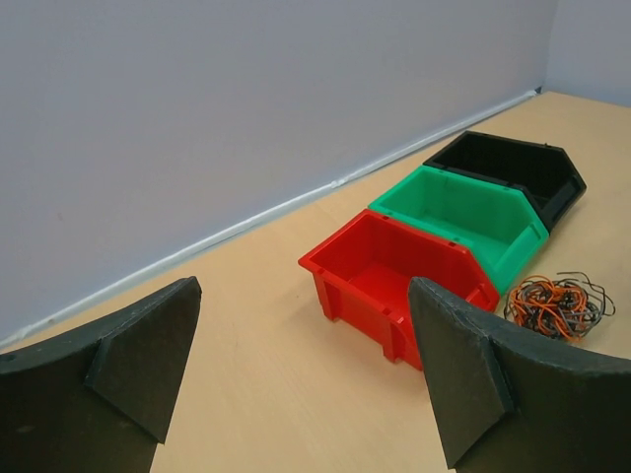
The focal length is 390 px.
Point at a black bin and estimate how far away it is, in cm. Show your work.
Location: (533, 168)
Opposite edges: (457, 137), (575, 200)
Span in the image = √((575 − 457)² + (200 − 137)²) = 134 px
Real span ≈ 18.2 cm
Depth = focal length × real span ÷ span in the image = 390 × 18.2 ÷ 134 = 53.0 cm
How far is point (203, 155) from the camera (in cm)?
56.8
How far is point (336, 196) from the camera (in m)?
0.661
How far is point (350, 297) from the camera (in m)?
0.391
